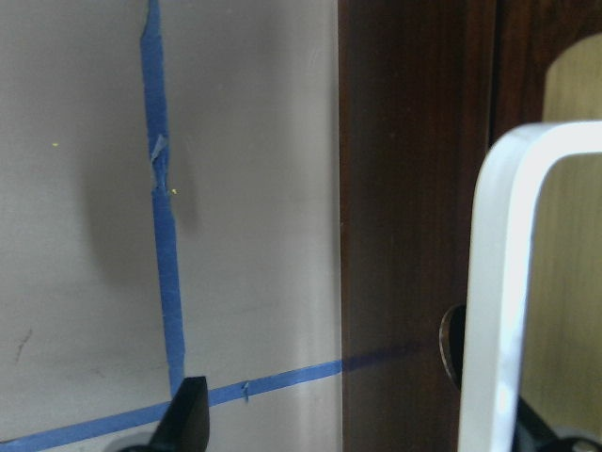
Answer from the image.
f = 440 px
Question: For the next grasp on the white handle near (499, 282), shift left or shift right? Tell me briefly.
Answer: Right.

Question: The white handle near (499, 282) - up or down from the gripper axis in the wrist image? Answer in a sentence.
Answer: Nudge it up.

